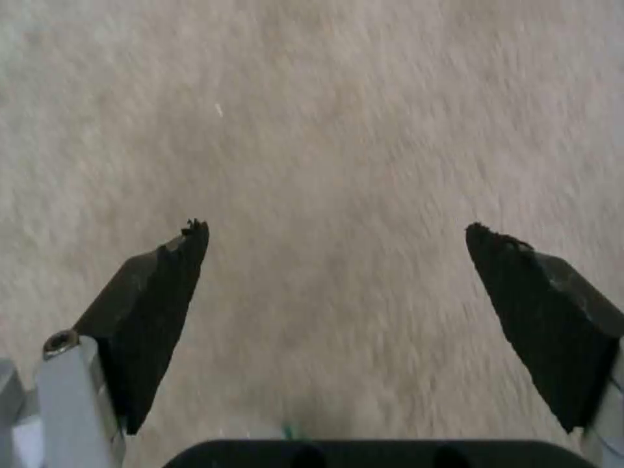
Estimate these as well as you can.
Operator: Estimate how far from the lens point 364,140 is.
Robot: 21.3 centimeters
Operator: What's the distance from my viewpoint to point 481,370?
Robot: 20.4 centimeters
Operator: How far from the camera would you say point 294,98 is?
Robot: 21.2 centimeters
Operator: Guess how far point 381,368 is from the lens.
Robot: 20.0 centimeters
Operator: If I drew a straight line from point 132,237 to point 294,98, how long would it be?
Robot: 12.3 centimeters
